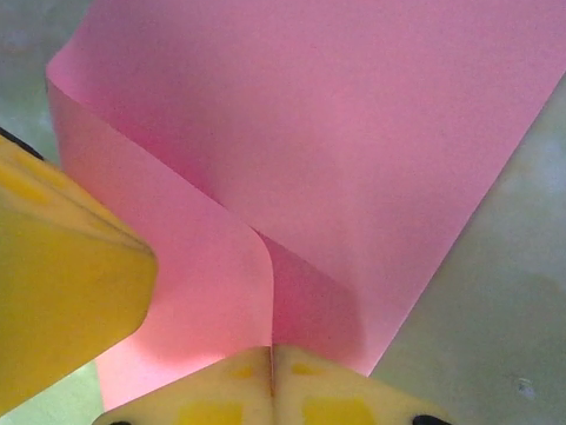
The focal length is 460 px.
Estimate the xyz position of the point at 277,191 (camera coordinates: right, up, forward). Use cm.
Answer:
(-0.1, 0.4, 9.6)

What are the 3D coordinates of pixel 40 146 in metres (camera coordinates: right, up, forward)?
(-0.062, 0.017, 0.113)

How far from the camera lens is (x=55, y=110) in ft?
0.365

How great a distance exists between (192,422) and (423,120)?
66 millimetres

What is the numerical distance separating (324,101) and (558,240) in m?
0.050

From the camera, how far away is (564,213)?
82 mm

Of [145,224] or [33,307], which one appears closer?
[33,307]

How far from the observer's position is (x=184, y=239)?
103 mm

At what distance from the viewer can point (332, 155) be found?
93 mm

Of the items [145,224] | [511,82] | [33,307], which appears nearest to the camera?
[33,307]

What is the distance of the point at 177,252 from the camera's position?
0.103 m

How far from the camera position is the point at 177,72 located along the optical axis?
4.00 inches

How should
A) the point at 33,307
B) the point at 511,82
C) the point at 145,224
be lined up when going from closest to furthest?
1. the point at 33,307
2. the point at 511,82
3. the point at 145,224

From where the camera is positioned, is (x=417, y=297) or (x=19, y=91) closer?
(x=417, y=297)

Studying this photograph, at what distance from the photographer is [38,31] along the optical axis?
11.2 cm

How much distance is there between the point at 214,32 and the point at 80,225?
5.4 cm

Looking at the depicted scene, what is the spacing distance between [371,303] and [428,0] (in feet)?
0.196

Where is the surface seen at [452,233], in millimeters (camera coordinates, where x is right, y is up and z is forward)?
(32, -4, 88)

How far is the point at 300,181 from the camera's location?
9.5 centimetres

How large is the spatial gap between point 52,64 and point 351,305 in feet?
0.304

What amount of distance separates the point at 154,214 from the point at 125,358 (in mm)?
35

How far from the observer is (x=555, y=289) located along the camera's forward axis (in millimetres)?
83
